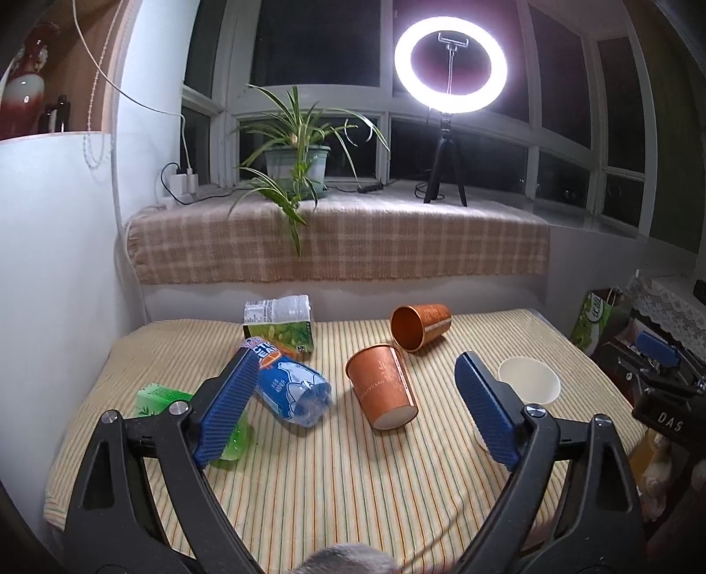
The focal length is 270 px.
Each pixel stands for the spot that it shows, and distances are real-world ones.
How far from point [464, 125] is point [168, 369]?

~1.429 m

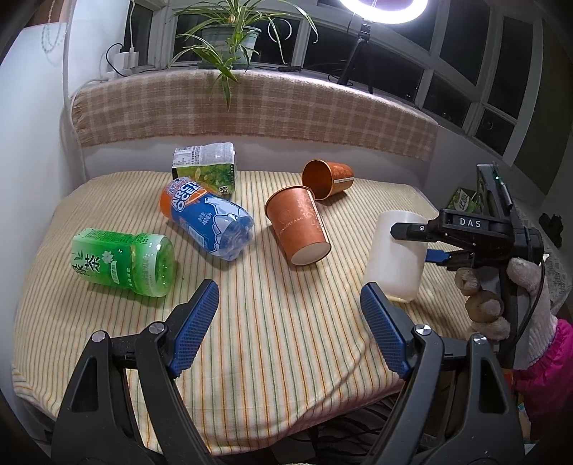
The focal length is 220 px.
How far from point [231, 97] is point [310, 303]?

~0.373 m

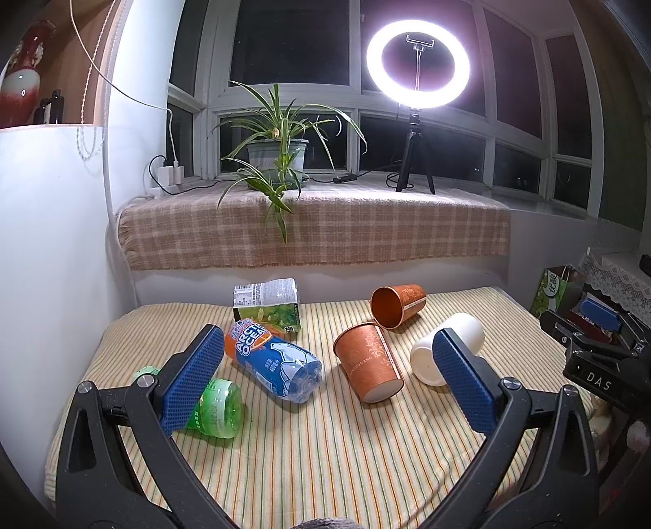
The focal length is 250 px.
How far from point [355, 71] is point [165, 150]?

~0.919 m

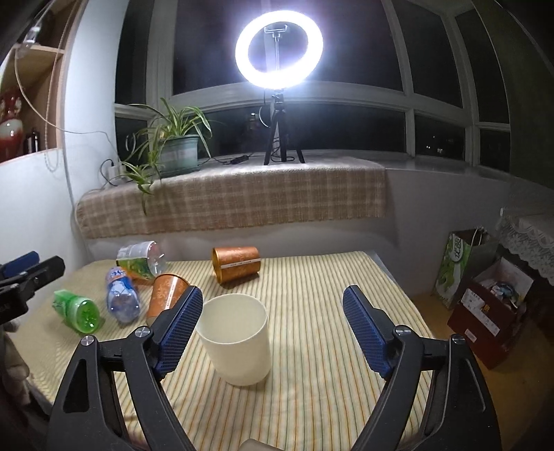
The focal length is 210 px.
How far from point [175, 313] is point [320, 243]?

~0.464 m

